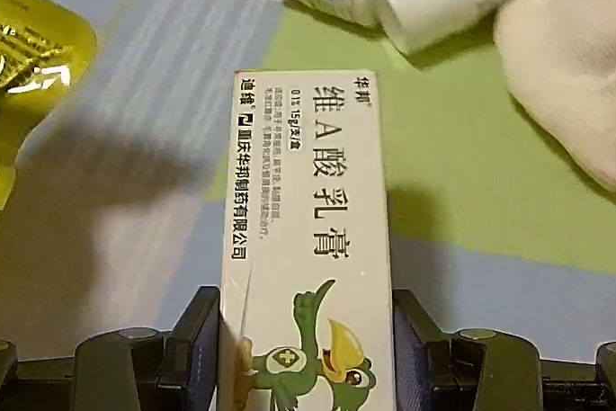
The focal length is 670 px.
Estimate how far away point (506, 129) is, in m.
0.232
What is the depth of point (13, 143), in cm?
19.5
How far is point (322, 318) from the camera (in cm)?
12.6
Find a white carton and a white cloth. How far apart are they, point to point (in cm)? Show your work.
White carton: at (308, 371), depth ≈ 12.0 cm
White cloth: at (608, 55), depth ≈ 20.4 cm
Difference across the image ≈ 12.2 cm
Depth difference = 20.4 - 12.0 = 8.4 cm
Distance = √(difference across the image² + depth difference²) = √(12.2² + 8.4²) = 14.8 cm
